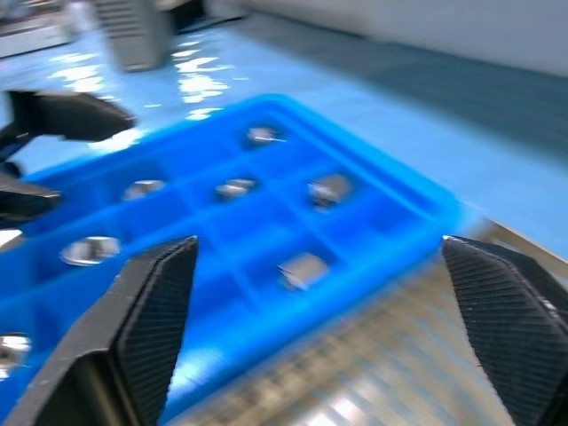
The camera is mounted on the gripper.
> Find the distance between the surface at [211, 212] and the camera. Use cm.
Measured from the camera, the surface at [211, 212] is 23.1 cm away.
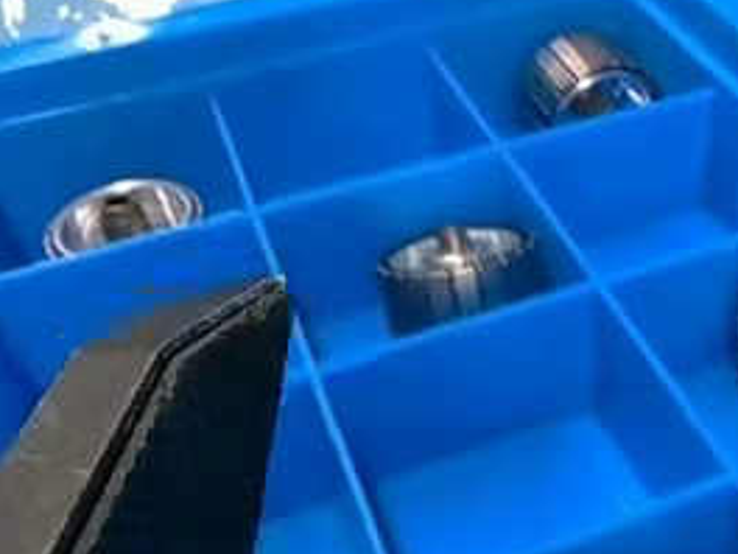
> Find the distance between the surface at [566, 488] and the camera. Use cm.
Measured from the camera, the surface at [566, 488] is 20.0 cm away.
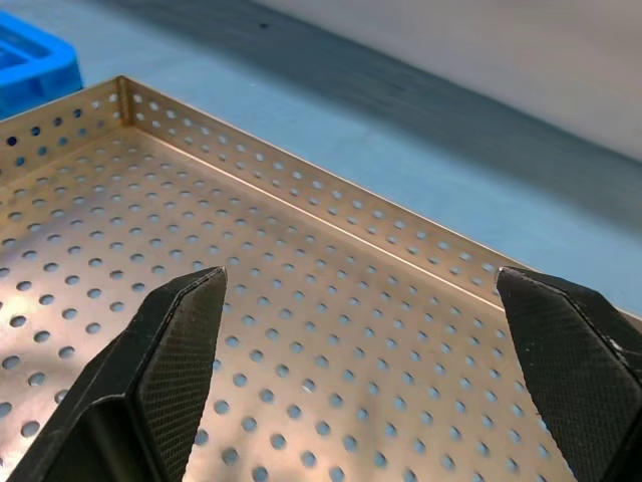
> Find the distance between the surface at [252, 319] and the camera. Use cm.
Measured from the camera, the surface at [252, 319] is 21.1 cm away.
